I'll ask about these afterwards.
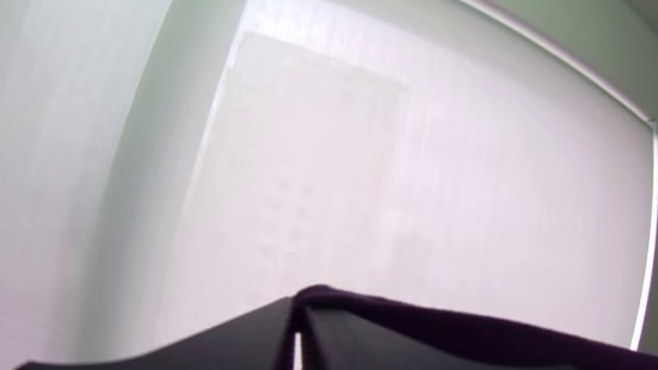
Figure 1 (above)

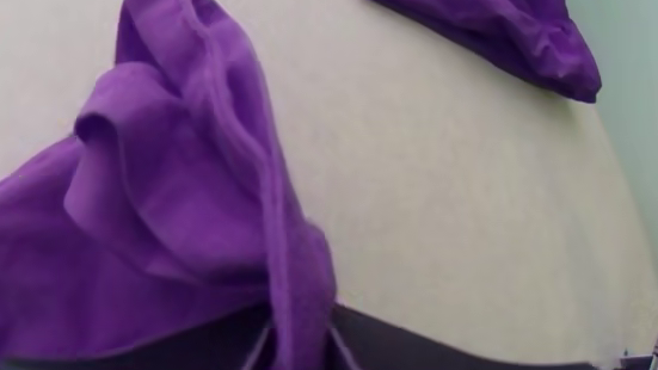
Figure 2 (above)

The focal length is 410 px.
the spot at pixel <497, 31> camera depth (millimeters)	362
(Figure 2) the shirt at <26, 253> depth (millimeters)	157
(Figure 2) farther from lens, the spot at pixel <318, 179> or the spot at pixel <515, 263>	spot at pixel <515, 263>
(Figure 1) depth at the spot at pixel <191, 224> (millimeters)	643
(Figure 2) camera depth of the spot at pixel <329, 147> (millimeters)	274
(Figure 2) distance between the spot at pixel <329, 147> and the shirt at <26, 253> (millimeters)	195
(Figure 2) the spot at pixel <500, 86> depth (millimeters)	402
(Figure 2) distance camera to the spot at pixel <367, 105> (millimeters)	301
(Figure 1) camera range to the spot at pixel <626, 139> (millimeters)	961
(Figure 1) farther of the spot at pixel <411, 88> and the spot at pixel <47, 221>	spot at pixel <411, 88>
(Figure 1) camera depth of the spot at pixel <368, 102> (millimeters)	749
